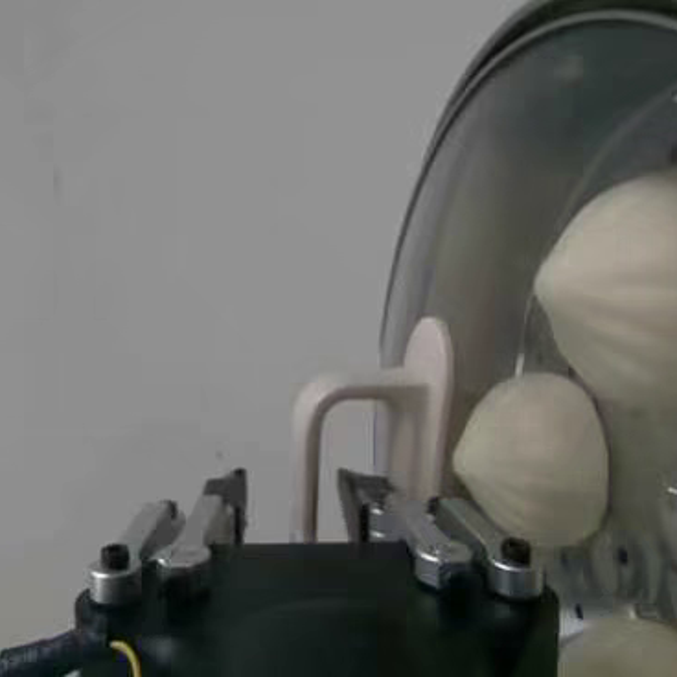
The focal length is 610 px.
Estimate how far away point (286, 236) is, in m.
0.494
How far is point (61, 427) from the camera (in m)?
0.515
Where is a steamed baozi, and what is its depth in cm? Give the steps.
Pixel: (661, 311)
Edges: (663, 173), (663, 405)
Span in the image = 405 - 173 = 232 px
Actual span: about 7.0 cm
Depth = focal length * actual span / span in the image = 610 * 7.0 / 232 = 18.4 cm
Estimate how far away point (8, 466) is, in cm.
51.9
